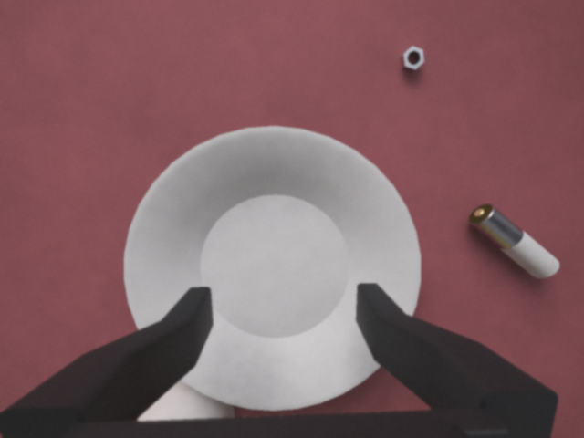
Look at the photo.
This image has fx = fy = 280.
Seen from the camera, the nut near (x=416, y=55) lies at a depth of 14.1 cm.
In camera coordinates, the plate near (x=273, y=261) has a depth of 15.5 cm.
Point (x=194, y=122) sits 14.6 cm from the camera.
The camera sees the battery near (x=513, y=241) at a depth of 14.6 cm.
Point (x=162, y=267) lies at roughly 14.5 cm from the camera.
The picture puts point (x=220, y=193) at a depth of 14.3 cm.
The distance between the lens and point (x=378, y=77) is 14.5 cm.
